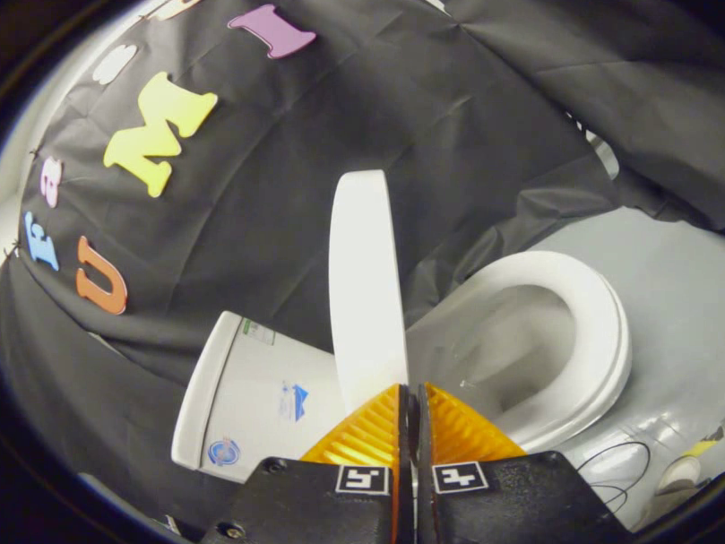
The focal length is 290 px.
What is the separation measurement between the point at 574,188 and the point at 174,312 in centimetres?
149.9

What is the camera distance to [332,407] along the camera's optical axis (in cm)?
46.5

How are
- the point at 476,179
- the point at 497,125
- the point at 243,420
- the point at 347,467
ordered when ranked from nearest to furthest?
the point at 347,467
the point at 243,420
the point at 497,125
the point at 476,179

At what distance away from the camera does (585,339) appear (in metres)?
0.242

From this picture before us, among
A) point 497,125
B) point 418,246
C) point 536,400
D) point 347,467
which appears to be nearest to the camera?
point 347,467

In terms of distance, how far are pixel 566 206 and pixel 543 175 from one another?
0.483ft

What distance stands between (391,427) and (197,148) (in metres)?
0.925

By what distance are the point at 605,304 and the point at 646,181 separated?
703mm

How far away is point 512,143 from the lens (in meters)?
0.735

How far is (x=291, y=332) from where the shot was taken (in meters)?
1.090

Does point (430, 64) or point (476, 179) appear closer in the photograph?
point (430, 64)

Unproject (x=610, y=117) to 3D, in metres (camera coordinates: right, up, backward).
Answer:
(0.521, 0.402, -0.356)

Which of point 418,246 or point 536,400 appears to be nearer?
point 536,400

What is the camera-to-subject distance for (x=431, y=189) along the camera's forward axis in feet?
3.052

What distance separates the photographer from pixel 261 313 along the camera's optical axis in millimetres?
1015

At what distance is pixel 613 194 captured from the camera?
637 millimetres

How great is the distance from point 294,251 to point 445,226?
552 mm

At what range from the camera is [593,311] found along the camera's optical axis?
25.1cm

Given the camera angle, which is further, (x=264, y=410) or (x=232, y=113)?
(x=232, y=113)

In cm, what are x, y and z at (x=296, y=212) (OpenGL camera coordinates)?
(-21.4, 21.1, -88.1)

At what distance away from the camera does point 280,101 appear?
679 mm

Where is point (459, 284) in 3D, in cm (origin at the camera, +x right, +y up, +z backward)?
(39.5, -6.0, -114.0)

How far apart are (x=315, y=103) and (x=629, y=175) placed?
1025mm
